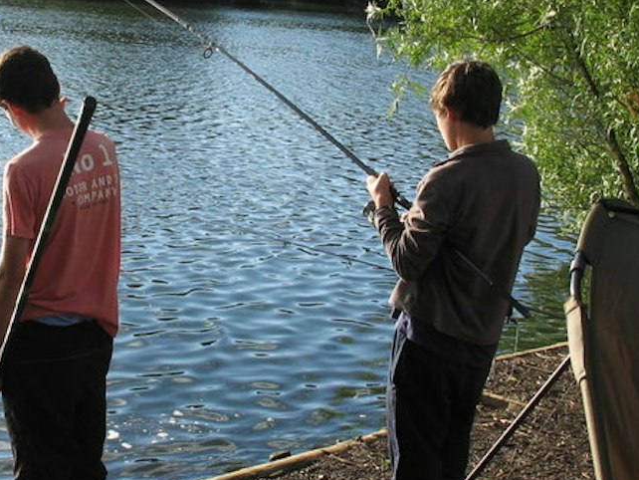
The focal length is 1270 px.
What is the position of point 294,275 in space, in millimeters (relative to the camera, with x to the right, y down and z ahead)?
(-283, 383, 14024)

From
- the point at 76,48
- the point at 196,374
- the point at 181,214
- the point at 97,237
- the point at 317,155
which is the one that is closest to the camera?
the point at 97,237

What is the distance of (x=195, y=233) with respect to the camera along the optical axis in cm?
1568

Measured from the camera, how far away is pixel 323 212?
17874mm

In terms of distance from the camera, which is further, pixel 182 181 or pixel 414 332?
pixel 182 181

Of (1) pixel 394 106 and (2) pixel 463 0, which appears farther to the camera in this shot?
(1) pixel 394 106

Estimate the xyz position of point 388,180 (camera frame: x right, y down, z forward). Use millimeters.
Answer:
(261, -228, 4922)

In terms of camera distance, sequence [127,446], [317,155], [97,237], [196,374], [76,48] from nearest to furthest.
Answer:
[97,237]
[127,446]
[196,374]
[317,155]
[76,48]

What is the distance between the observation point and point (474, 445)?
7301mm

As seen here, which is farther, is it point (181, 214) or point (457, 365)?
point (181, 214)

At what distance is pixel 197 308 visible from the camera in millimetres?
12252

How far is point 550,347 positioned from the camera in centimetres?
1041

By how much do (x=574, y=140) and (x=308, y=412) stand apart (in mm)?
2941

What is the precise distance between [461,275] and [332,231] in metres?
11.9

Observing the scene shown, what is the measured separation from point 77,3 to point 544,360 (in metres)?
62.3

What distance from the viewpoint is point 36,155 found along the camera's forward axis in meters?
4.45

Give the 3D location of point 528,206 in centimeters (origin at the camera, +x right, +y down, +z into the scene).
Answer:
(76, -13, 479)

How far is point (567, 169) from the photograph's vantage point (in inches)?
405

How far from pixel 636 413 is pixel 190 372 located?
7047 mm

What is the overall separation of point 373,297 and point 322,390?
11.5 feet

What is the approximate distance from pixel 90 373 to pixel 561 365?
65.2 inches

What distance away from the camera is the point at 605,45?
8517 mm

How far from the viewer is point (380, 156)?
23.6m
